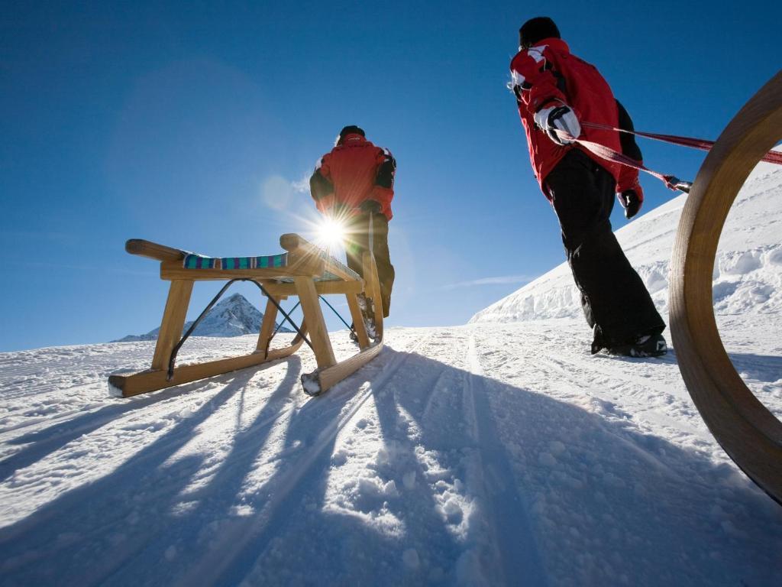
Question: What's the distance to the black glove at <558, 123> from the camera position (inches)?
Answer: I'd say 65.1 inches.

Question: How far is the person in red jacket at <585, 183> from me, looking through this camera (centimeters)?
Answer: The camera is 184.2 centimeters from the person in red jacket at <585, 183>.

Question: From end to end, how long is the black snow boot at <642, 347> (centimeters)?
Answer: 26.8 centimeters, roughly.

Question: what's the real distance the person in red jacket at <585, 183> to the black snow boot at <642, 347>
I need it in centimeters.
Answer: Roughly 83.1 centimeters in a straight line.

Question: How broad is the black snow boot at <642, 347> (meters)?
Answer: About 0.093 meters, judging by the image.

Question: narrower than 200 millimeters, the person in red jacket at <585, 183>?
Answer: No

